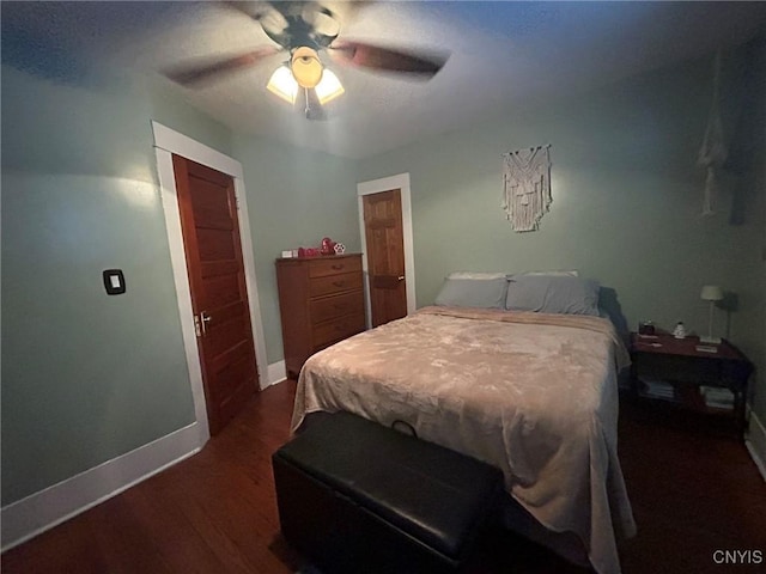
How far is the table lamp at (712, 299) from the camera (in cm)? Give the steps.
Opposite edges: (711, 285), (711, 343)
True span: about 36.6 cm
Apparent span = 343 - 285 = 58 px
Focal length: about 310 px
Distance from the camera = focal length * true span / apparent span = 310 * 36.6 / 58 = 195.6 cm
